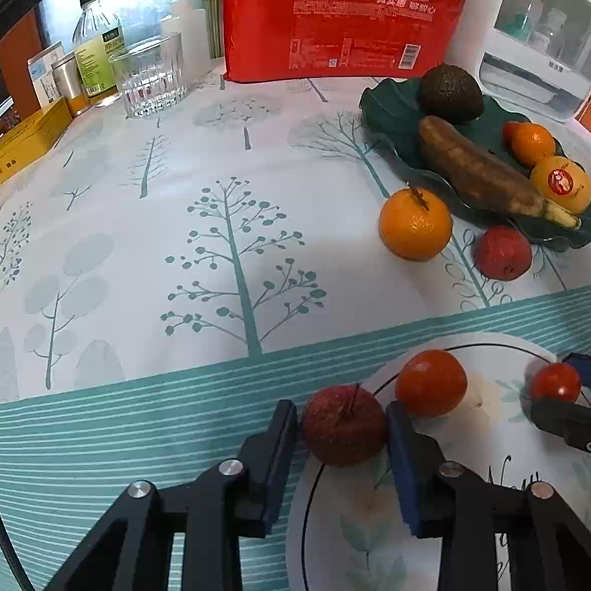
1. With x increasing rightward, is the step dx from the image centre to the white floral plate at (x=489, y=364) positive?
Yes
2. If air were blown at the white floral plate at (x=489, y=364) from the outside inward toward the photo's middle, which way would the white floral plate at (x=489, y=364) be pushed, left or right?
Left
